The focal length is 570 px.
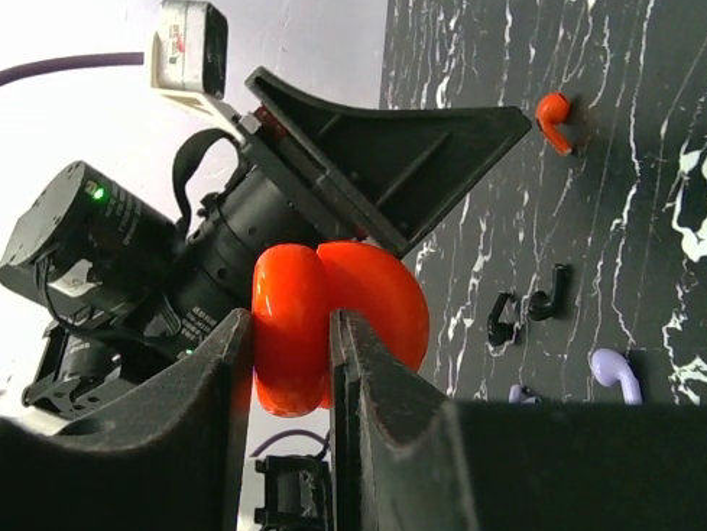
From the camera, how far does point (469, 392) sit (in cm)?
40.6

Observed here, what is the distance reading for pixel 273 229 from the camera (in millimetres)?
264

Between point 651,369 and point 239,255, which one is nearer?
point 651,369

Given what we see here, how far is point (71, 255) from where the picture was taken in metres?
0.237

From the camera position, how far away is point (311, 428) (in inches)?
35.06

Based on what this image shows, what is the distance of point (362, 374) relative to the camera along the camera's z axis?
98 mm

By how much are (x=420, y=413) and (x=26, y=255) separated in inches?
8.66

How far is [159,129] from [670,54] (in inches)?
24.96

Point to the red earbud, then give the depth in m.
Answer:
(555,120), 0.286 m

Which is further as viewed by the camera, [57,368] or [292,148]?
[57,368]

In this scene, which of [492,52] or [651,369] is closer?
[651,369]

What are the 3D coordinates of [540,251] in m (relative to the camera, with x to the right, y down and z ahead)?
(0.101, -0.008, 0.314)

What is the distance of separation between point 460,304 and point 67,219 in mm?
283

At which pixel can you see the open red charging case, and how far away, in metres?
(291,321), 0.140 metres

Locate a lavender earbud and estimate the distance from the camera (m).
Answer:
(613, 368), 0.236 m

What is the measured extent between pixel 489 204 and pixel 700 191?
0.181 metres

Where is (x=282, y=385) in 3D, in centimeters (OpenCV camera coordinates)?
(-1.8, 3.0, 14.3)

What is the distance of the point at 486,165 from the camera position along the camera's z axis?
24.7 cm

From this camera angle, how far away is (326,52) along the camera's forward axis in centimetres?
72.3

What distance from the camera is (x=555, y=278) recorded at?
289 millimetres
